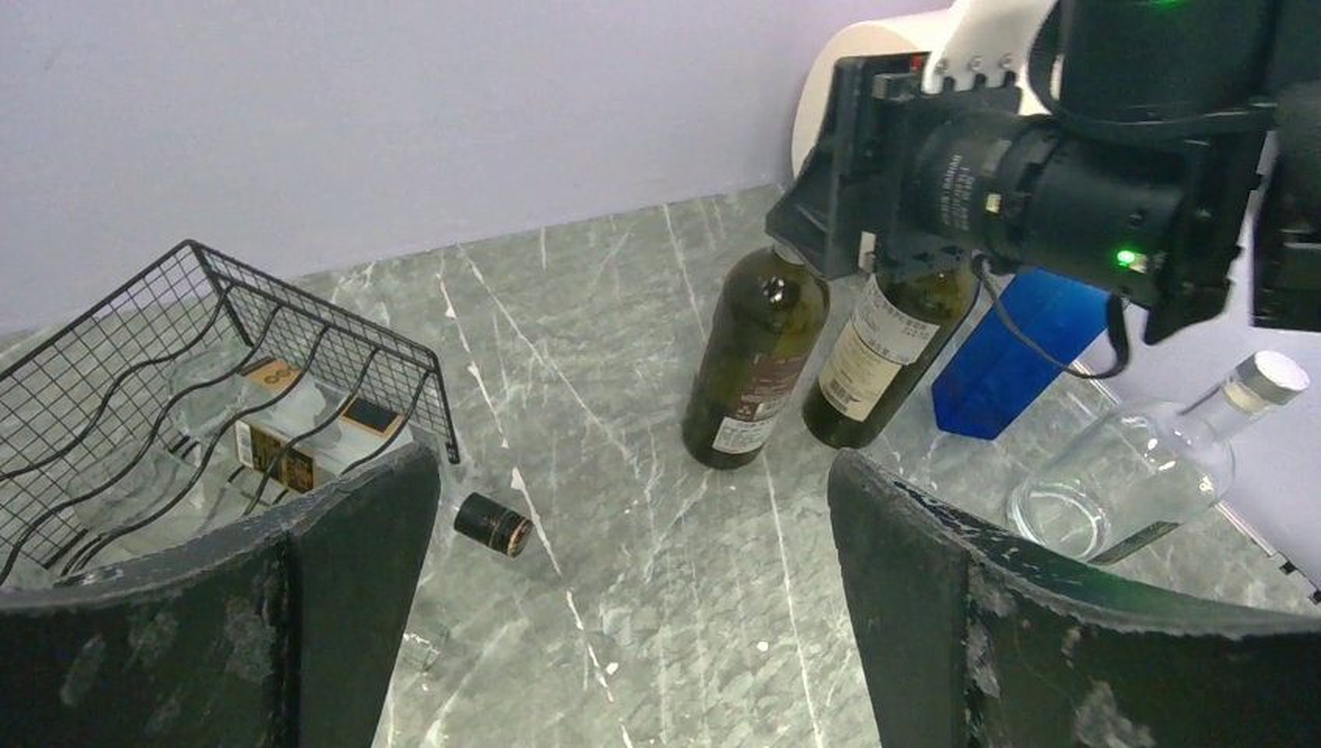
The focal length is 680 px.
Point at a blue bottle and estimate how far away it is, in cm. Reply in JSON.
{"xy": [997, 374], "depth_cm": 58.3}
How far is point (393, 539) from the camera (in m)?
0.120
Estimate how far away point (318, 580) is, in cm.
9.2
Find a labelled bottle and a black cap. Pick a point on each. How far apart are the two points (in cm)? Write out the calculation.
Labelled bottle: at (910, 312), depth ≈ 47.5 cm
Black cap: at (488, 522), depth ≈ 45.4 cm
Offset across the image ≈ 32.7 cm
Depth offset = 47.5 - 45.4 = 2.1 cm
Total distance = √(offset across the image² + depth offset²) = √(32.7² + 2.1²) = 32.8 cm
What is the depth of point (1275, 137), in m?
0.206
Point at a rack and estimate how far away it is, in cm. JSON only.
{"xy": [89, 404], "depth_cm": 52.9}
